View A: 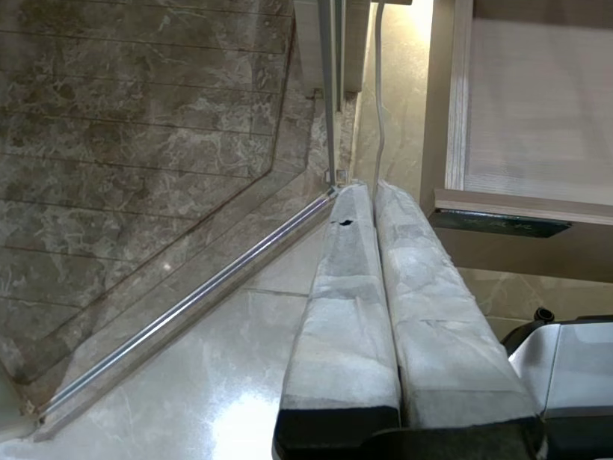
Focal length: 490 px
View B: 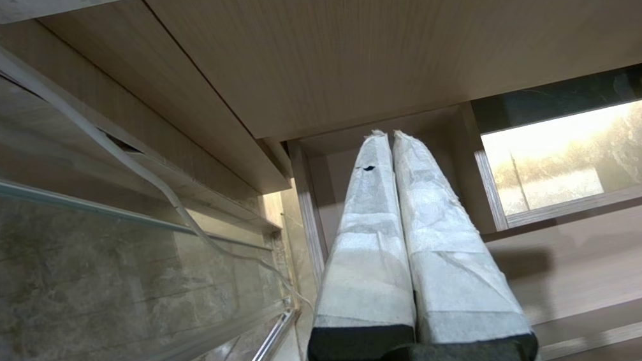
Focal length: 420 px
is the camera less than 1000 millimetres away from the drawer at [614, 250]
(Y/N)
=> Y
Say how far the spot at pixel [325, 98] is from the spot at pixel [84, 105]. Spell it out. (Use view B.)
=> one hundred ninety-eight millimetres
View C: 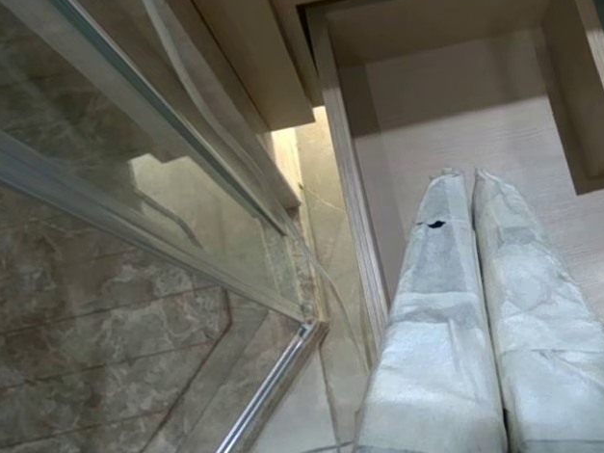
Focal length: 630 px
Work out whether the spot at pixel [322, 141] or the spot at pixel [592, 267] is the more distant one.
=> the spot at pixel [322, 141]
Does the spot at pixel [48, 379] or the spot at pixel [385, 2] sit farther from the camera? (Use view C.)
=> the spot at pixel [48, 379]
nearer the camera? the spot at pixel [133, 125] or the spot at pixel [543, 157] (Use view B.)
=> the spot at pixel [133, 125]
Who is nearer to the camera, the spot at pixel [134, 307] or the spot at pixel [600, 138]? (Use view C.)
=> the spot at pixel [600, 138]
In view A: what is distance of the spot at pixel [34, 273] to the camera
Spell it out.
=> six hundred seventy-nine millimetres
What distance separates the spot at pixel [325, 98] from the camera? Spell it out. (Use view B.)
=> three hundred eighty-two millimetres
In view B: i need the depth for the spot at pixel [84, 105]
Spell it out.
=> two hundred forty-six millimetres
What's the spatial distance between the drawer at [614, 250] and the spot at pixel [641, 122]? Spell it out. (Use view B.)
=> two hundred thirty-five millimetres
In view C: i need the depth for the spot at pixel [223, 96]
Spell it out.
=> five hundred thirty-eight millimetres
